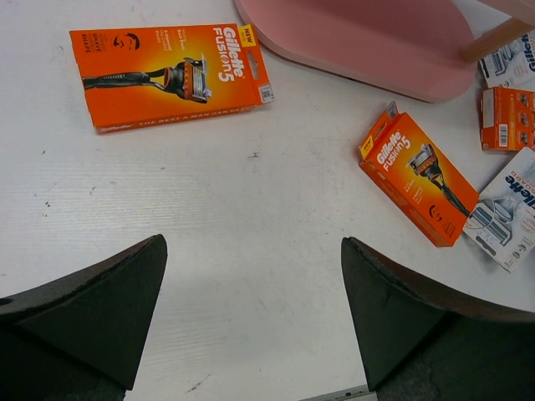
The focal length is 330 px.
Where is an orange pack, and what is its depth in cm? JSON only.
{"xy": [147, 77], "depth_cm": 33.7}
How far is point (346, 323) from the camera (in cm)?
40.9
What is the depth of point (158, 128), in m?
0.36
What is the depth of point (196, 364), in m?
0.34
